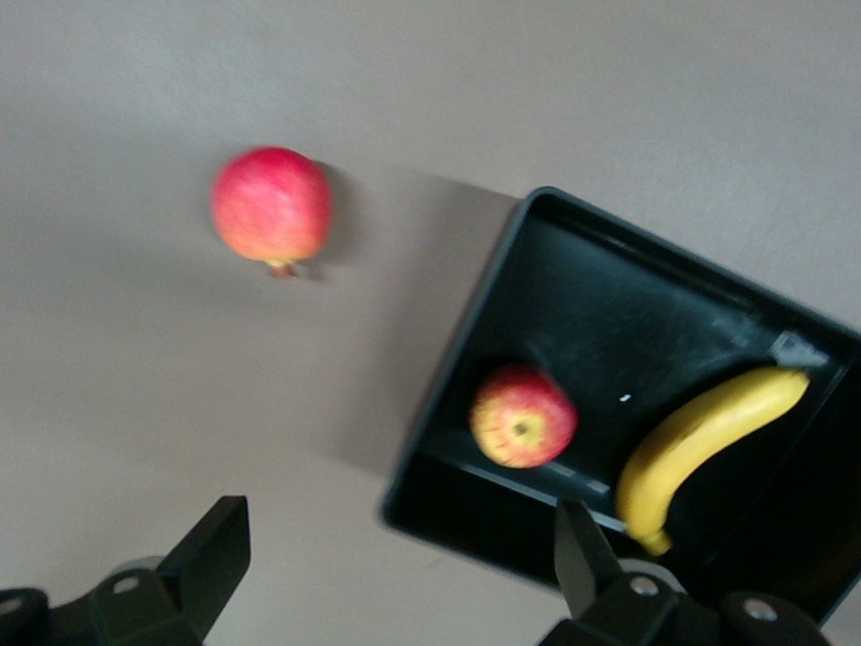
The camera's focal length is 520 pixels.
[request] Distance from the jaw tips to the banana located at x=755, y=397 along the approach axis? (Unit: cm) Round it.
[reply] about 22 cm
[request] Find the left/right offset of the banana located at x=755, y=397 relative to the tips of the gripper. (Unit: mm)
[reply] 247 mm to the right
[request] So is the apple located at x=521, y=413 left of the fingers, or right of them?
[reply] right
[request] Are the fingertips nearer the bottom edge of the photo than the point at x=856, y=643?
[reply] no
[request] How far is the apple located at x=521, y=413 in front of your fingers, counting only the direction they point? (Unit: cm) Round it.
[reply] about 20 cm
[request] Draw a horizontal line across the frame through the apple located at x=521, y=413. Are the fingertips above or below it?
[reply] below
